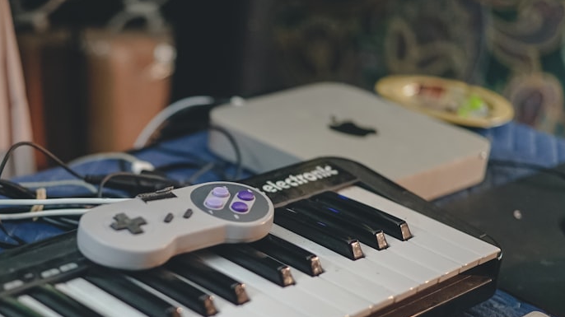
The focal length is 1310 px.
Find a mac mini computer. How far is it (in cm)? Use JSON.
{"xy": [350, 137], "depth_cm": 119.4}
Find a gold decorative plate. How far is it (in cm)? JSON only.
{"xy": [448, 100], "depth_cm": 137.4}
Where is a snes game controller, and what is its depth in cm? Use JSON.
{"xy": [174, 223], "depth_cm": 89.4}
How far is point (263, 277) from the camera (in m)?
0.888
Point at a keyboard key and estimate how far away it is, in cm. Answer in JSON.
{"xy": [82, 316], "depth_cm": 82.3}
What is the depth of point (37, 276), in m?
0.859
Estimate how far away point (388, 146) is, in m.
1.177
